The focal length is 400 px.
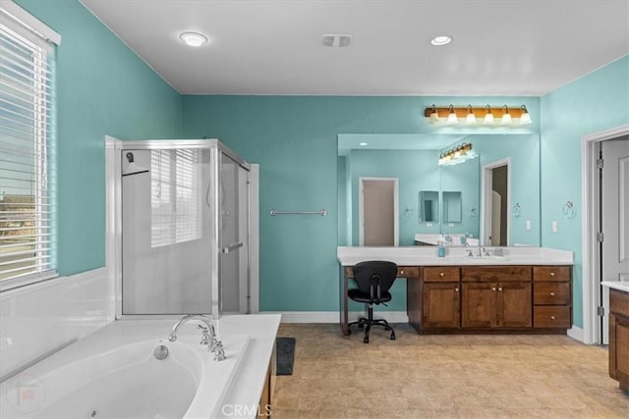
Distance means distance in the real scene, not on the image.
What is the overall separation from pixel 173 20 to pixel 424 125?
286 cm

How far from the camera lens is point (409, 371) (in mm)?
3158

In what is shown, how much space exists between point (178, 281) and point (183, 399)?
1.00 m

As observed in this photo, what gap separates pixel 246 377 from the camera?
1746 mm

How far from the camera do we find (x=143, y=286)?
9.17 feet

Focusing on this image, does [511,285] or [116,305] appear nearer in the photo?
[116,305]

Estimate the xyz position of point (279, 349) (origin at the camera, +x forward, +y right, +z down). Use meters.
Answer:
(3.62, -0.32, 1.28)

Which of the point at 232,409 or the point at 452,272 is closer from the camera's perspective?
the point at 232,409

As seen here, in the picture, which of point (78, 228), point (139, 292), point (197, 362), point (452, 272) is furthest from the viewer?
point (452, 272)

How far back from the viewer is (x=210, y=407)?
1.43m

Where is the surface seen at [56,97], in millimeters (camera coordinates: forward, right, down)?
(2141, -1385, -601)

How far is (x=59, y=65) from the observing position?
218 cm

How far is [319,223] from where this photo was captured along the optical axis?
4484 millimetres

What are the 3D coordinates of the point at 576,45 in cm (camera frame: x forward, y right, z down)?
(309, 203, -127)

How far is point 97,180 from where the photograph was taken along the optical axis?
2.54 m

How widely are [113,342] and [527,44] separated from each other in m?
3.51

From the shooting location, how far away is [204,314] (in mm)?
2773

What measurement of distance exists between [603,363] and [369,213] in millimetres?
2444

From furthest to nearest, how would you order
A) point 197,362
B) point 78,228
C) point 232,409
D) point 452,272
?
point 452,272
point 78,228
point 197,362
point 232,409

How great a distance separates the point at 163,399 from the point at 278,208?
8.66ft

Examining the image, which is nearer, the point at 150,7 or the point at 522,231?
the point at 150,7

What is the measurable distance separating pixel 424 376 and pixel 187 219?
2134 mm

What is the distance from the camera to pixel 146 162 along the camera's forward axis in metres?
2.78
